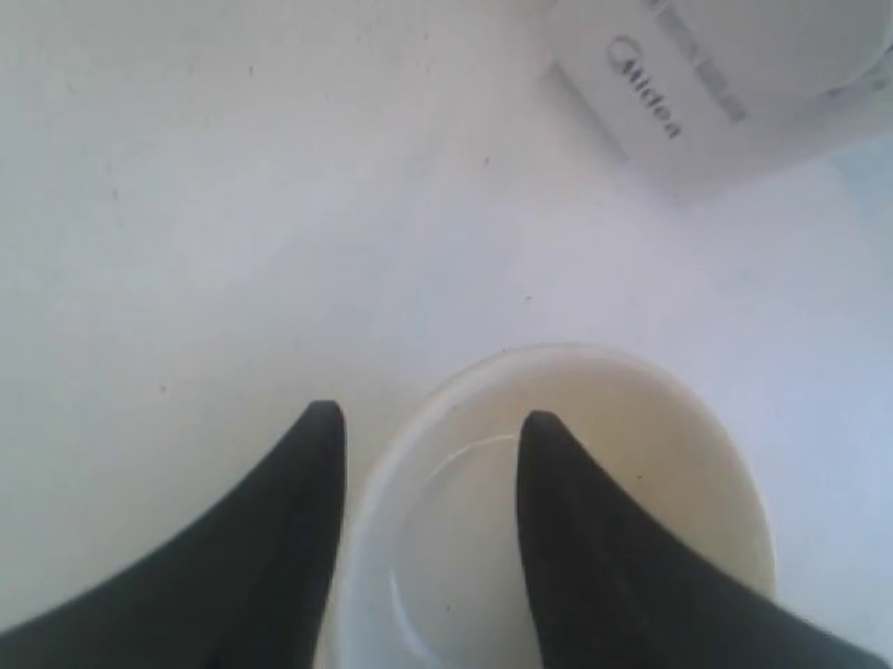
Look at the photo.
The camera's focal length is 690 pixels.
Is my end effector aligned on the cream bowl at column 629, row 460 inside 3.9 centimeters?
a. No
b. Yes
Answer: a
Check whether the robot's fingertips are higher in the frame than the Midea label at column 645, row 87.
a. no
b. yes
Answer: a
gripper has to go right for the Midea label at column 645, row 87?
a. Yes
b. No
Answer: a
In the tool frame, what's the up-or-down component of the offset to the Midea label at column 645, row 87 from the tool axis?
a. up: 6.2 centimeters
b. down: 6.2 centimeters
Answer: a
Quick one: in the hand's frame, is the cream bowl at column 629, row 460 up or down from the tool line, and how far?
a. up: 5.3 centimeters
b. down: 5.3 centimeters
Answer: b
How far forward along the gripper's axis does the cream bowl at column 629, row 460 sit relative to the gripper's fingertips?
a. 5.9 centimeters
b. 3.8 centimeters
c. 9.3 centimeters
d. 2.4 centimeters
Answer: c
